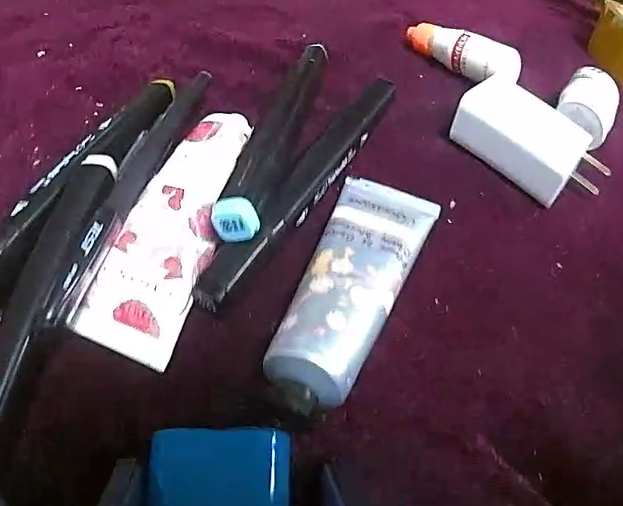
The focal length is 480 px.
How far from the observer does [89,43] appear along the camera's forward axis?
257 millimetres

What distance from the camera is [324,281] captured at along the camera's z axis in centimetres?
13.8

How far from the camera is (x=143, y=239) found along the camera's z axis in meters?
0.148

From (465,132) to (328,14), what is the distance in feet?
0.490

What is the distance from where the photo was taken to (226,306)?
0.143 m

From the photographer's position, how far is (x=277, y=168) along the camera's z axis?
0.166 m

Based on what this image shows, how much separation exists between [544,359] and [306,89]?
0.480 feet

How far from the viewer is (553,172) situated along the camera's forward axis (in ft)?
0.603

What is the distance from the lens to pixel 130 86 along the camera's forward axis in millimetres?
225

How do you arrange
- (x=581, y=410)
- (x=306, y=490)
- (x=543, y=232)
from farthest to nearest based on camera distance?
1. (x=543, y=232)
2. (x=581, y=410)
3. (x=306, y=490)

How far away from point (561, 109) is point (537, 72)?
0.268ft

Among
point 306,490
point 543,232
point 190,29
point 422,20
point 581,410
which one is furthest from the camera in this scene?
point 422,20

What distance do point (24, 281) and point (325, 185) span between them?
0.109m

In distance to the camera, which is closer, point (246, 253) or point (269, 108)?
point (246, 253)

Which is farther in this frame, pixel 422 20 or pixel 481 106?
pixel 422 20

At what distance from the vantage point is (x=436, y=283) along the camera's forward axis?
0.541 ft

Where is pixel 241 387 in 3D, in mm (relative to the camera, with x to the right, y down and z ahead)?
(-20, 38, 133)

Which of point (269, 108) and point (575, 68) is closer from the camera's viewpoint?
point (269, 108)

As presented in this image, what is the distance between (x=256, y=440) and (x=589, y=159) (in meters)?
0.230

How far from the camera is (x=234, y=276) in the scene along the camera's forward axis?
14.2 cm

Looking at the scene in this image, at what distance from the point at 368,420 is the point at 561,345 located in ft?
0.265

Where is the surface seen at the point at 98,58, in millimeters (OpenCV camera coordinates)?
(-117, -119, 245)

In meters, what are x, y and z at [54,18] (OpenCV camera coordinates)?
(-0.174, -0.182, 0.286)
